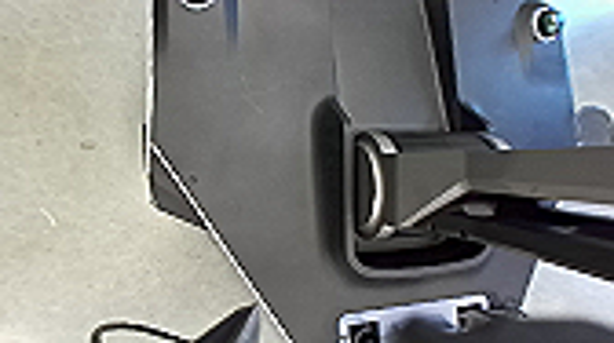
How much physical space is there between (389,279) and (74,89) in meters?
0.65

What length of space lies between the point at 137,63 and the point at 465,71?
59.9 cm

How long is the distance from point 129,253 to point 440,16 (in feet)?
2.30

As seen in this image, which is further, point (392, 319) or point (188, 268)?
point (188, 268)

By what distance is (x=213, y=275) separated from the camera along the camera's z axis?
0.69 meters

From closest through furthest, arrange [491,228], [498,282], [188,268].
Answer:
[491,228]
[498,282]
[188,268]

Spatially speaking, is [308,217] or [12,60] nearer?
[308,217]

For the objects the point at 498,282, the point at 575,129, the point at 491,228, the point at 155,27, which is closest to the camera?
the point at 491,228

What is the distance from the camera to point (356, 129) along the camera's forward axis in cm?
46.8

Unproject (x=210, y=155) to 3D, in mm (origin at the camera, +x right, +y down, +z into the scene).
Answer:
(-114, -20, 390)

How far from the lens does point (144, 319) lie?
0.65 m

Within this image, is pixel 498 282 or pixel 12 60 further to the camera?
pixel 12 60

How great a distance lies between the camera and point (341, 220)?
0.41 meters

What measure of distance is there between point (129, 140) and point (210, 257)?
28.3 centimetres

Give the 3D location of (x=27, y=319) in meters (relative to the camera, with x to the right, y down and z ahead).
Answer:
(-0.516, 0.274, 0.611)

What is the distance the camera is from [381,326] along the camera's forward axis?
41.1cm

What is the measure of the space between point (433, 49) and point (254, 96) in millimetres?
307

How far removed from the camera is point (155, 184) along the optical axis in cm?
40.1

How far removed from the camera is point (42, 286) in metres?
0.61

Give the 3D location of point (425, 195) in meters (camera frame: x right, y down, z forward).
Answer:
(0.111, 0.022, 0.309)

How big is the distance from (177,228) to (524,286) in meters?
0.61

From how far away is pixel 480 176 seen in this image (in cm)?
25.9

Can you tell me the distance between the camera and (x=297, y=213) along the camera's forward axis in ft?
1.31
